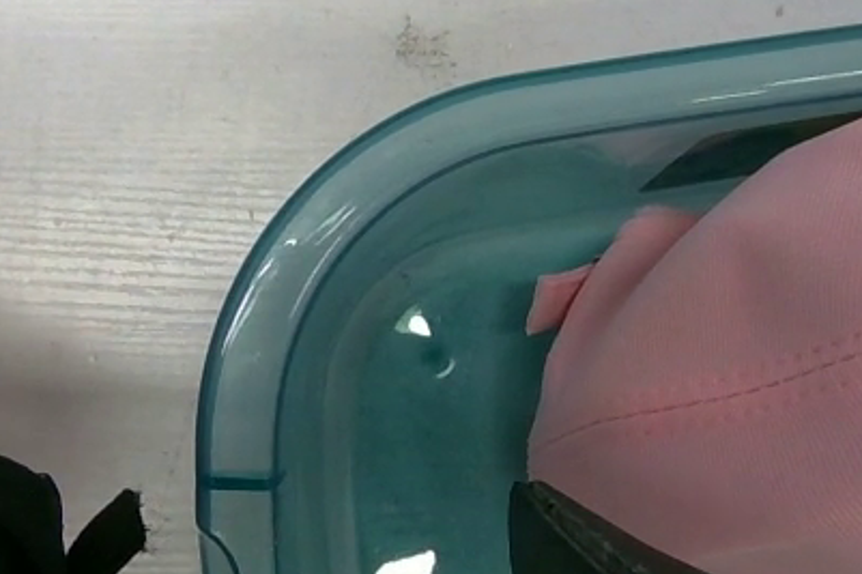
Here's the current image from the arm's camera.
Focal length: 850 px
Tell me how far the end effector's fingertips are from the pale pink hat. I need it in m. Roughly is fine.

0.09 meters.

